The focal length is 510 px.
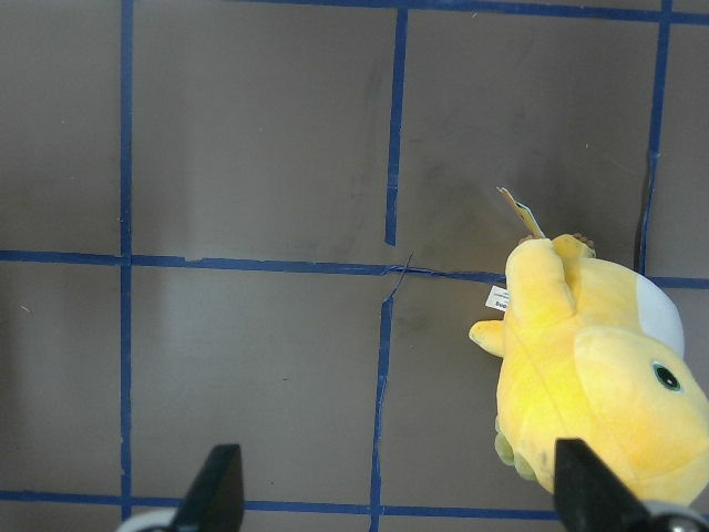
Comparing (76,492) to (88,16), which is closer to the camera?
(88,16)

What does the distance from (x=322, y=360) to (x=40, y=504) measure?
31.1cm

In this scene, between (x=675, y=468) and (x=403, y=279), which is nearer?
(x=675, y=468)

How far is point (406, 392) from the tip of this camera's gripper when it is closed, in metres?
0.331

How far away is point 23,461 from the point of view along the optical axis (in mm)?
491

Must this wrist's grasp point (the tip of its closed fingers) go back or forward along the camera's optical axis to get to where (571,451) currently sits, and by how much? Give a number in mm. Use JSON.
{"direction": "back", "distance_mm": 24}

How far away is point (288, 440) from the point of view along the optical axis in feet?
1.604

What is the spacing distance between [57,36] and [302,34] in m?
0.216

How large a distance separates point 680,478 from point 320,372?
29.5cm

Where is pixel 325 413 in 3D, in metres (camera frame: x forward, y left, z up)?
(0.486, 0.029, -0.138)

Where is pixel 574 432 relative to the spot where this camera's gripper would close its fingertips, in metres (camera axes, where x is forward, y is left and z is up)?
(0.128, -0.110, -0.035)

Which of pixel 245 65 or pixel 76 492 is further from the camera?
pixel 76 492

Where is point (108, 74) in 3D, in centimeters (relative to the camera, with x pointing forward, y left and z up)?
(45.4, 21.9, 17.1)

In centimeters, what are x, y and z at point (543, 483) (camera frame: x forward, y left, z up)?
(30.3, -11.0, -12.7)

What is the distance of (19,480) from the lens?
19.40 inches

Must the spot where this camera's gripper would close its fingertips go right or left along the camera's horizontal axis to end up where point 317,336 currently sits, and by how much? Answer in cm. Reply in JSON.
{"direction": "left", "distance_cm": 4.8}

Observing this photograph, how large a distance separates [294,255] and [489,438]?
0.253 metres

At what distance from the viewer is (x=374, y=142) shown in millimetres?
460

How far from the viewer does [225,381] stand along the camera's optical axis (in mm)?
483

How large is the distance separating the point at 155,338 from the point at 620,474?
1.278ft

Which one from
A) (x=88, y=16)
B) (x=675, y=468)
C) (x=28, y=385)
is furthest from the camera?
(x=28, y=385)

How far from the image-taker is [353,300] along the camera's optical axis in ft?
1.559

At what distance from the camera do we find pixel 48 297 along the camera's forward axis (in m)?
0.474

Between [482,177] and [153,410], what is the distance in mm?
375

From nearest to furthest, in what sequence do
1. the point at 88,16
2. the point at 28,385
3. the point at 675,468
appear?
the point at 675,468
the point at 88,16
the point at 28,385

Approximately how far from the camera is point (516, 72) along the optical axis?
0.454 m

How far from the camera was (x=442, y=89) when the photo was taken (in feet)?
1.495
